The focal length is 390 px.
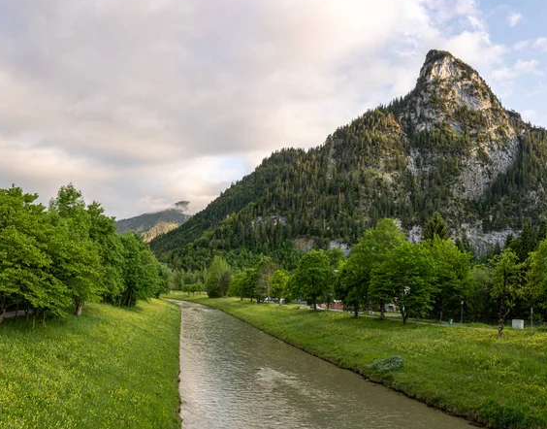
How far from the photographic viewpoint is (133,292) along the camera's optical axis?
75.3m

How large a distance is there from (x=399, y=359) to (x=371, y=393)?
7.35 metres

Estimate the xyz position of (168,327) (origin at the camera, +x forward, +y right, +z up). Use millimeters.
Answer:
(67528, -18206, -19564)

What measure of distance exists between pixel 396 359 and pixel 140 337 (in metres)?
30.4

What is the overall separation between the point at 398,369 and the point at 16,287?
113 feet

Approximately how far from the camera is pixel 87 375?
2656cm

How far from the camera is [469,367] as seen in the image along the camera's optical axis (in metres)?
35.4

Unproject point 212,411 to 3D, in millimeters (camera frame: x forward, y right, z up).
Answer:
(28687, -4447, -14408)

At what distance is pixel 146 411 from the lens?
2391 cm

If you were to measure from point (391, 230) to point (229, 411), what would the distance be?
53.0 metres

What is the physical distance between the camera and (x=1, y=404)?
56.2 ft

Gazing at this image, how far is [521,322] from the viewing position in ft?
181

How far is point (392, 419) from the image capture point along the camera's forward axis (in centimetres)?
2777

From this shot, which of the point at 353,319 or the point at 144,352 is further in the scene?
the point at 353,319

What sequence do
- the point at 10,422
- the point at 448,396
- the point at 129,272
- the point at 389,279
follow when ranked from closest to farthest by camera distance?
the point at 10,422
the point at 448,396
the point at 389,279
the point at 129,272

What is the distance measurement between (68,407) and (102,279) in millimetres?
31615

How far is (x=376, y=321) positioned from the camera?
64078 millimetres

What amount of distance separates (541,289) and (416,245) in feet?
70.2

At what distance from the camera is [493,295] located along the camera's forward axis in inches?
1938

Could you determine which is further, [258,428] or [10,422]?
[258,428]

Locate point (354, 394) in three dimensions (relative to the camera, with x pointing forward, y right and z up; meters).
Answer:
(33.86, 6.97, -15.50)

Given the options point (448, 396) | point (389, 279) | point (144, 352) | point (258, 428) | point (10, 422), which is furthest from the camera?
point (389, 279)

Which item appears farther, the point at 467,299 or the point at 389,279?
the point at 467,299
